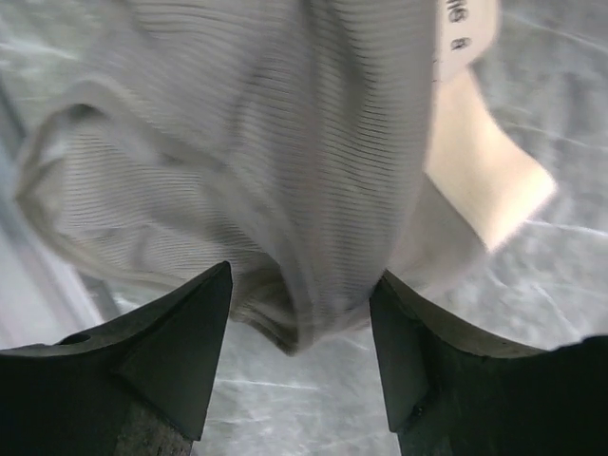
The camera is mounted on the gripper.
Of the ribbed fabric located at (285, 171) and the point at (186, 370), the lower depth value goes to the point at (186, 370).
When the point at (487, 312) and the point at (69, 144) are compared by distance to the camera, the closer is the point at (69, 144).
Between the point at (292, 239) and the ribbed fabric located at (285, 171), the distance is 1.0 inches.
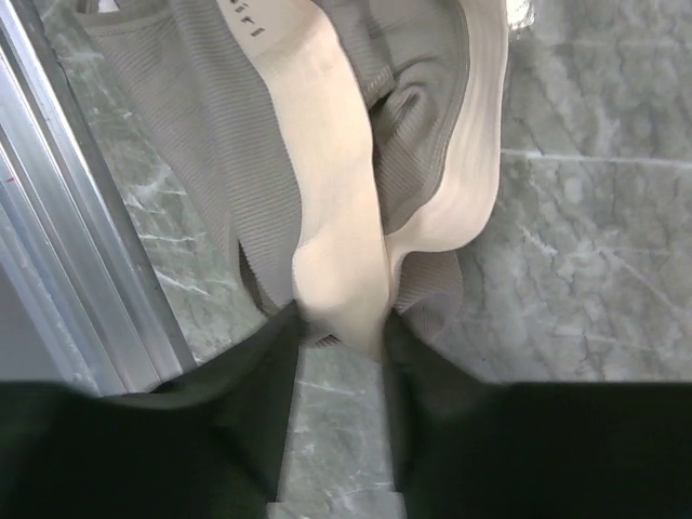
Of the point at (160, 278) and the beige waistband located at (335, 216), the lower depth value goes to the beige waistband located at (335, 216).
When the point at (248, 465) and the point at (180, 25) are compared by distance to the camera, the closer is the point at (248, 465).
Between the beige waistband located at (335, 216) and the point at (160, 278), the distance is 5.1 inches.
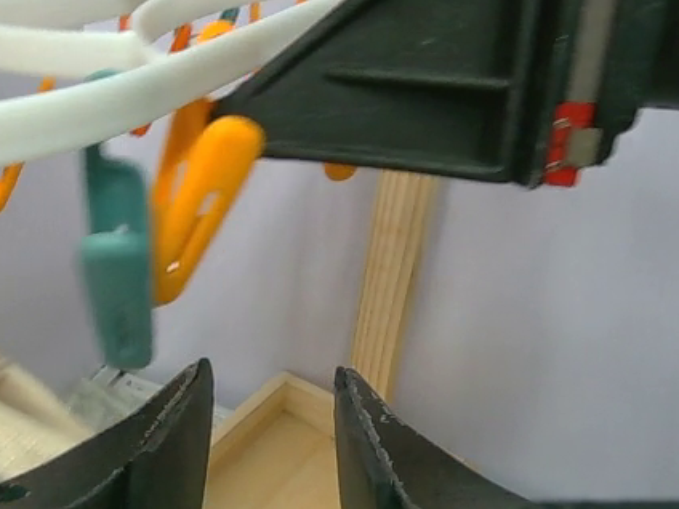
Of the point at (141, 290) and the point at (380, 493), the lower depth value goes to the point at (380, 493).
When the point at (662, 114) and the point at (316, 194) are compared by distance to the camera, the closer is the point at (662, 114).
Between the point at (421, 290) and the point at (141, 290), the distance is 18.7 inches.
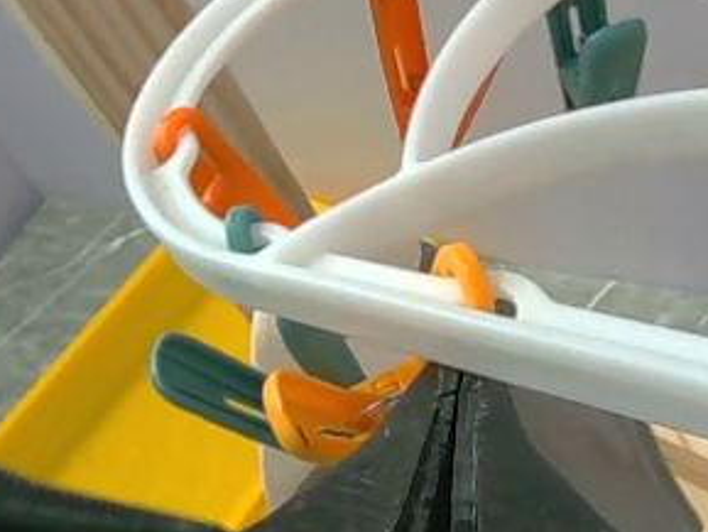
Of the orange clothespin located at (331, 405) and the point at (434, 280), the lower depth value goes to the point at (434, 280).
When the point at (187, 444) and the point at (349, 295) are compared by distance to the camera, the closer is the point at (349, 295).
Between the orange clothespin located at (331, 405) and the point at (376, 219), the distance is 1.3 inches.
